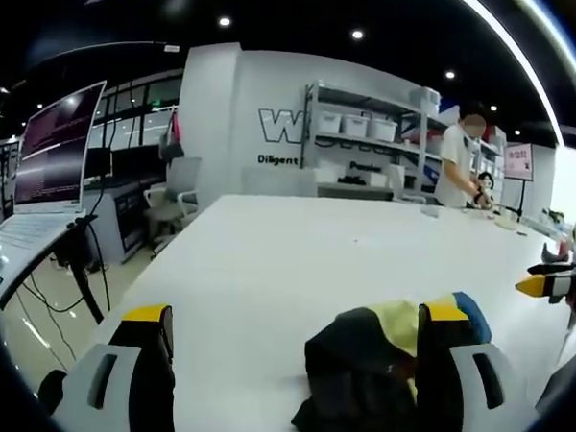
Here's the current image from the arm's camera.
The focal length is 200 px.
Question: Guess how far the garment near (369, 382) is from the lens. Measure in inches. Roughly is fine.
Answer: ~5in

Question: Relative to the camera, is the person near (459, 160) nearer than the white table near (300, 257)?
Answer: nope

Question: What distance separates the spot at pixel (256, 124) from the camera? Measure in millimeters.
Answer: ~2467mm

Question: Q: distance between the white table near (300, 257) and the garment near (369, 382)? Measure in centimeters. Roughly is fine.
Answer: ~31cm

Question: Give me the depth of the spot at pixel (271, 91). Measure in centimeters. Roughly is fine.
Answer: ~237cm

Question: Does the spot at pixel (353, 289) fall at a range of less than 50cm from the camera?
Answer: yep

